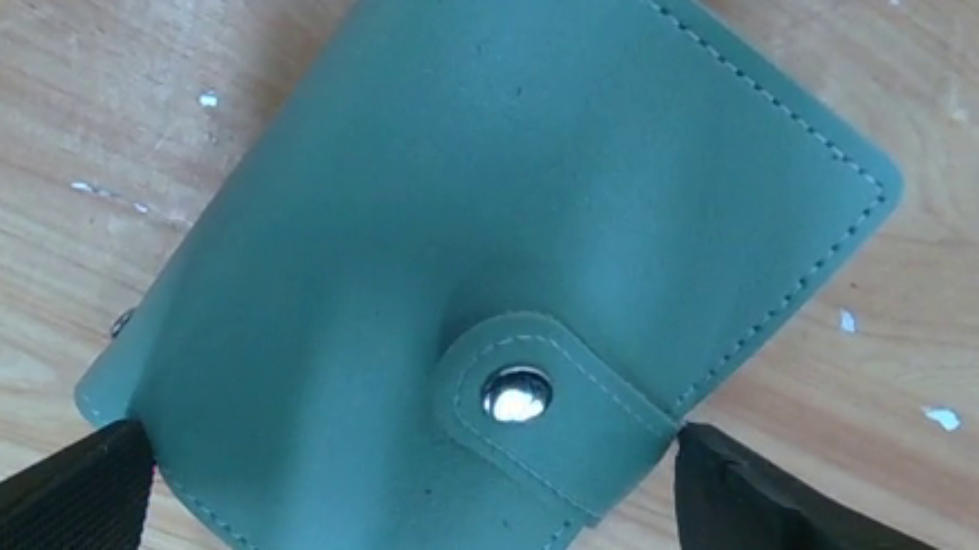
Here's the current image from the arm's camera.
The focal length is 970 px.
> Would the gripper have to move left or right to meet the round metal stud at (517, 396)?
right
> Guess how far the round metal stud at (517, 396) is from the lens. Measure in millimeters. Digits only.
128
